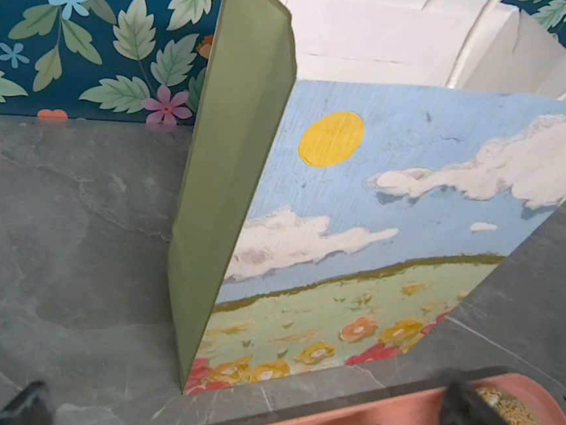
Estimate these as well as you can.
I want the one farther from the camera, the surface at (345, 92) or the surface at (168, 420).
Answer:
The surface at (168, 420).
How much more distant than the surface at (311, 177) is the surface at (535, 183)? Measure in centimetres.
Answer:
Approx. 6.7 cm.
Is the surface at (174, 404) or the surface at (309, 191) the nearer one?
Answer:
The surface at (309, 191).
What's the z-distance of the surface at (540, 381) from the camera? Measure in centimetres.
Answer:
Approx. 47.1 cm.
